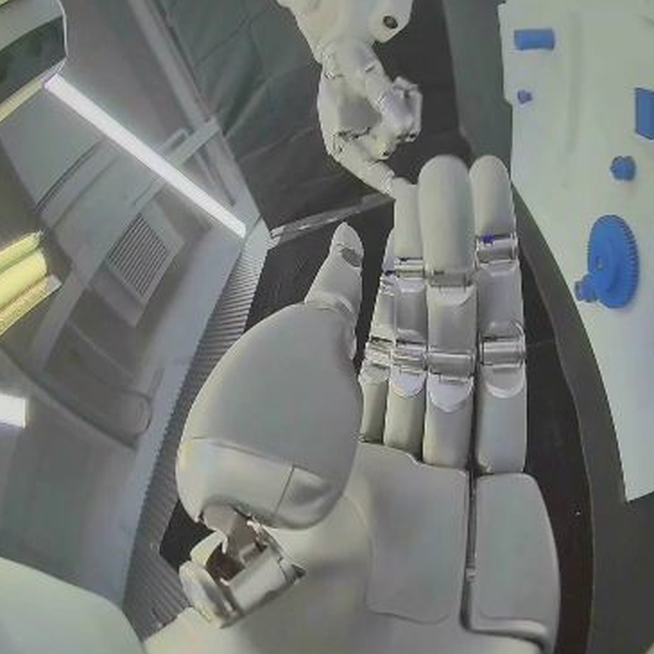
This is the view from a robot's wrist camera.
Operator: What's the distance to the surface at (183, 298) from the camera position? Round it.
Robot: 73 inches
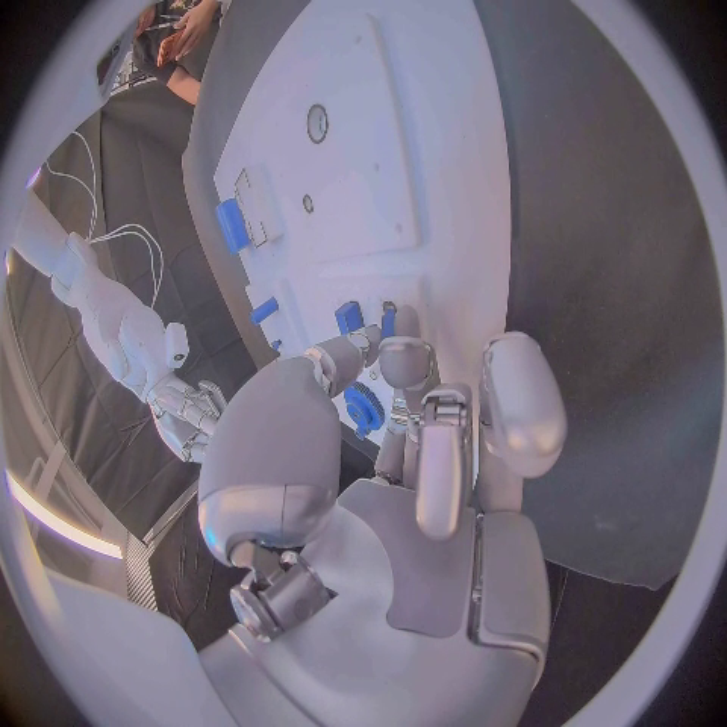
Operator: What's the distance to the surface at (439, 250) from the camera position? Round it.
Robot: 4 inches
